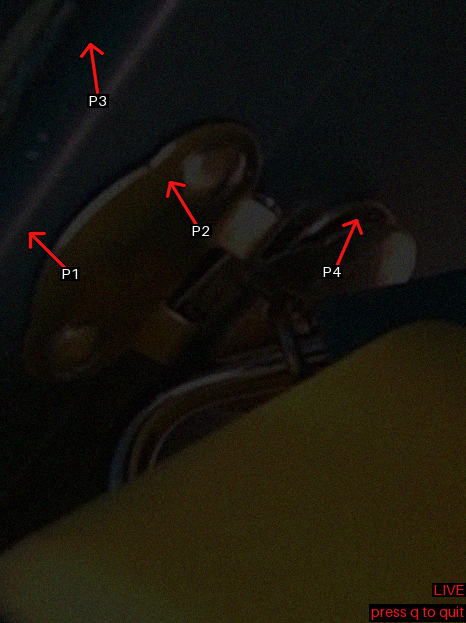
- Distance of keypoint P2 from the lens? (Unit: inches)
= 2.7
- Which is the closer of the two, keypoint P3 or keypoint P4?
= keypoint P3
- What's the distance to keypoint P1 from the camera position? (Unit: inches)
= 2.7
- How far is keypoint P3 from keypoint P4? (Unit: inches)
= 1.2
